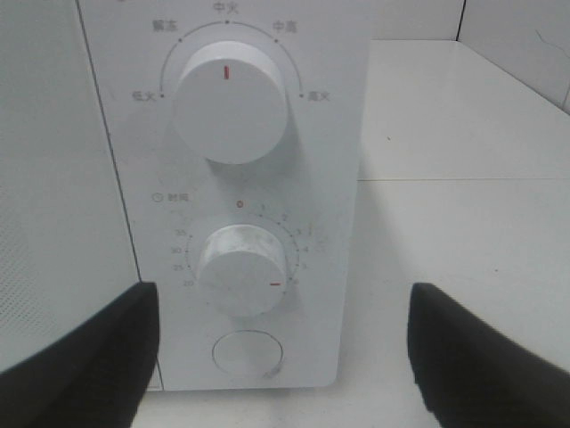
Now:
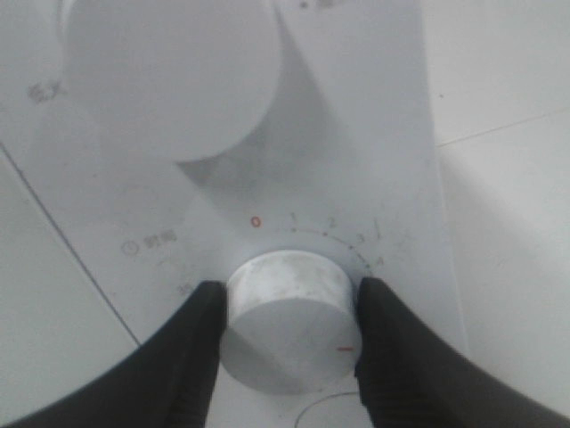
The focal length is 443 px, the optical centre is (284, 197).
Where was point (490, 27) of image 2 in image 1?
[442, 91]
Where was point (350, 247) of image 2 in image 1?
[291, 235]
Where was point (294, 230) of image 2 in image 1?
[262, 215]
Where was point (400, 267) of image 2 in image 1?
[316, 255]
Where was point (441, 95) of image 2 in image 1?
[386, 137]
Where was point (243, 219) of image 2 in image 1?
[234, 200]
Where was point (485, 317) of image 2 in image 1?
[362, 313]
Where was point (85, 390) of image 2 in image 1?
on the gripper
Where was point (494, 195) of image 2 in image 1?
[398, 230]
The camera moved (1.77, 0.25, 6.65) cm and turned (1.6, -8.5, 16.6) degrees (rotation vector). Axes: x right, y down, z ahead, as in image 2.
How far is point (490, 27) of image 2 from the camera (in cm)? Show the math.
Match in image 1: (442, 91)
Lens distortion: small
Corrected for the turn = (442, 91) rotated by (-1.6, 8.5, -16.6) degrees = (480, 45)
Parallax in y = 45 - 27 = 18 px
Pixels from centre = 45 - 197 = -152 px
Depth = (focal length * move down - pixels from centre * move ahead) / parallax = (443 * 0.25 - (-152) * 6.65) / 18 = (110.75 - (-1010.8)) / 18 = 1121.55 / 18 = 62.3 cm
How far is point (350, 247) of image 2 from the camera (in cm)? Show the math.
Match in image 1: (291, 235)
Lens distortion: small
Corrected for the turn = (291, 235) rotated by (-1.6, 8.5, -16.6) degrees = (369, 235)
Parallax in x = 369 - 350 = 19 px
Pixels from centre = 369 - 284 = 85 px
Depth = (focal length * move right - pixels from centre * move ahead) / parallax = (443 * 1.77 - 85 * 6.65) / 19 = (784.11 - 565.25) / 19 = 218.86 / 19 = 11.5 cm
